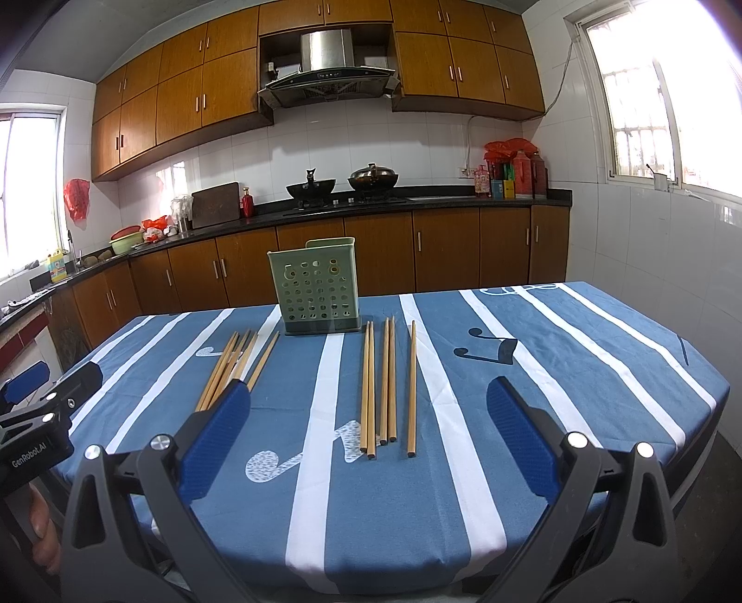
Prompt: the item @ column 317, row 292 how wide
Response: 12.8 centimeters.

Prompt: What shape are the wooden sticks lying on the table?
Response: They are long, thin and straight.

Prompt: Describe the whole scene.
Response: A table with a blue and white striped cloth stands in a kitchen, with a green plastic holder and two groups of wooden chopsticks on it. Behind it are brown cabinets, a dark counter with two pans on the stove, and a range hood above. Windows let in bright light on both sides, and black gripper jaws with blue pads show in the foreground.

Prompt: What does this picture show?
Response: It shows a gripper's view of a kitchen table with wooden chopsticks and a green holder on a striped tablecloth.

